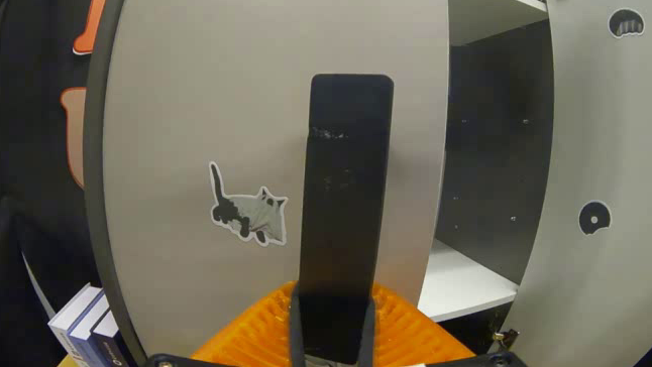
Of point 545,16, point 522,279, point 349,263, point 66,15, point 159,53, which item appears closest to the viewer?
point 349,263

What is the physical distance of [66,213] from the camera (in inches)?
25.70

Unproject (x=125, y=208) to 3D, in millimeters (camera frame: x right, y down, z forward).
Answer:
(-125, 23, 176)

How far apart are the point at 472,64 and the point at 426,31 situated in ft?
1.496

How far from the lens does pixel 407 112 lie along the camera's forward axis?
0.142 metres

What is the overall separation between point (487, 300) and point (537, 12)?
1.415 feet

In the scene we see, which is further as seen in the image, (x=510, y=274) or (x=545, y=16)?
(x=510, y=274)

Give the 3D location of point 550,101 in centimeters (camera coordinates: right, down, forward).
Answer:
(29.4, -10.8, 33.3)

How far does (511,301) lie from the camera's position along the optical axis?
1.290 feet

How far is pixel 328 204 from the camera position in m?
0.123

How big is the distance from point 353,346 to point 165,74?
187 mm

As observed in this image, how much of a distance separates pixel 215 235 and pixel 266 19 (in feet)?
0.452

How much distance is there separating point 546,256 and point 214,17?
451mm

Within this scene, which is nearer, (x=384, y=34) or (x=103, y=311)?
(x=384, y=34)

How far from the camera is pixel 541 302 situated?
332mm

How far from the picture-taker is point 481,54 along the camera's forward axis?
0.473 meters

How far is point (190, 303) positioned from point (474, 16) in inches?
19.36

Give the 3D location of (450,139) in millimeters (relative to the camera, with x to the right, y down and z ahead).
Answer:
(245, -91, 594)

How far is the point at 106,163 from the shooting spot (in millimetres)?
171

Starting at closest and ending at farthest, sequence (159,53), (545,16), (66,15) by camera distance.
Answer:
(159,53) → (545,16) → (66,15)

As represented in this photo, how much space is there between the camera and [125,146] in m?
0.168

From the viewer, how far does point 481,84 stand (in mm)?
486

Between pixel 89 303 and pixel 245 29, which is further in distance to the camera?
pixel 89 303
